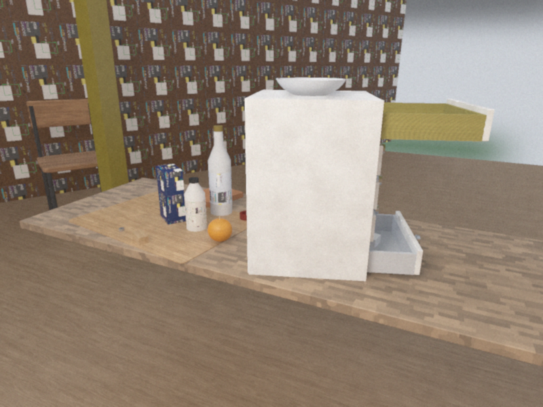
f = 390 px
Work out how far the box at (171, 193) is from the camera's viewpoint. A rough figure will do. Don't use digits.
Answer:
one hundred twenty-three centimetres
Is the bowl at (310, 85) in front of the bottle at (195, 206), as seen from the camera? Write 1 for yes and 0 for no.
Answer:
1
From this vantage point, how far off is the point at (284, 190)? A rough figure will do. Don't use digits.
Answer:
eighty-nine centimetres
